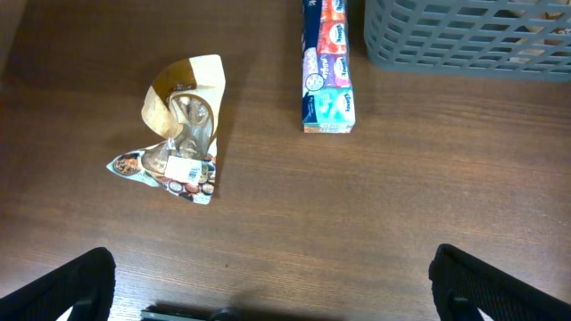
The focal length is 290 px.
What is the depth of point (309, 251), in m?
0.414
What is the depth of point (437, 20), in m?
0.328
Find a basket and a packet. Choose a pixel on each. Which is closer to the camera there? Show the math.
Basket: pixel (502, 38), depth ~ 33.5 cm
Packet: pixel (173, 165), depth ~ 40.5 cm
Compare the depths: 33.5 < 40.5
Closer: basket
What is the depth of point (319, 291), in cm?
40.2
